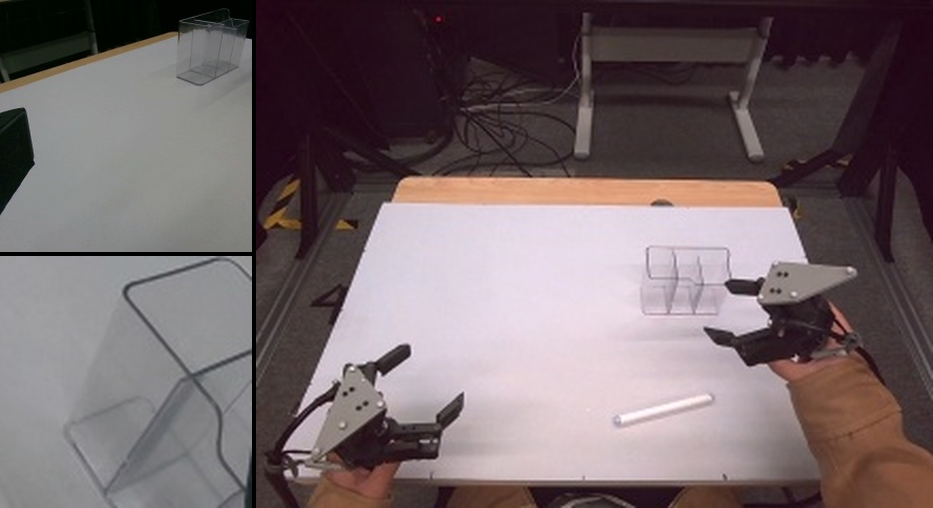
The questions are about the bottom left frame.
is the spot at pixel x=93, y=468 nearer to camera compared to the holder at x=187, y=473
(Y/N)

N

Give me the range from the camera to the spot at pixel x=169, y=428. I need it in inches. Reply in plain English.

The spot at pixel x=169, y=428 is at a depth of 8.7 inches.

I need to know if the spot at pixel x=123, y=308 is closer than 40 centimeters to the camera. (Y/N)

Y

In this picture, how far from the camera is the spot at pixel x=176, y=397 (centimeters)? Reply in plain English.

The camera is separated from the spot at pixel x=176, y=397 by 20.7 centimeters.

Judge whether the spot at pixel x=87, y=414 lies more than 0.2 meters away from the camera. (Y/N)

Y

